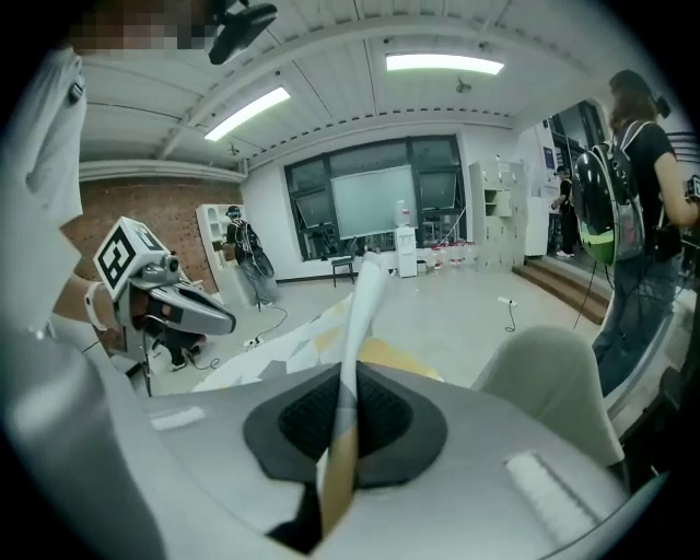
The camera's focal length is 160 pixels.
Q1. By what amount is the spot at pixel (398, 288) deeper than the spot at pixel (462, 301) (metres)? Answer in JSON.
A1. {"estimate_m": 0.68}

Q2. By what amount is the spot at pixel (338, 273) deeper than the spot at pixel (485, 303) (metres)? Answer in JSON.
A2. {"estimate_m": 1.81}

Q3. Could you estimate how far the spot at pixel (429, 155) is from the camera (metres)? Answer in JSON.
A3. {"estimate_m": 2.51}

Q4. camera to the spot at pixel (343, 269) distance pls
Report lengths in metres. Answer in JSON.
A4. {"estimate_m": 3.34}

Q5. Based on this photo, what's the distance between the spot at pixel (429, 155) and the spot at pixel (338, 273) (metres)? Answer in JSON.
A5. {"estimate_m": 2.98}

